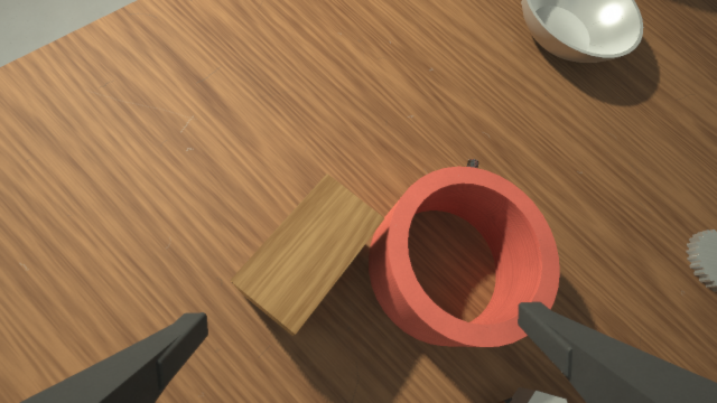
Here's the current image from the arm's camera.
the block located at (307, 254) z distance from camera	7.0 in
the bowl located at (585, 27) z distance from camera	13.6 in
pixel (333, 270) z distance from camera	7.0 in
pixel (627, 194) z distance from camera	11.5 in
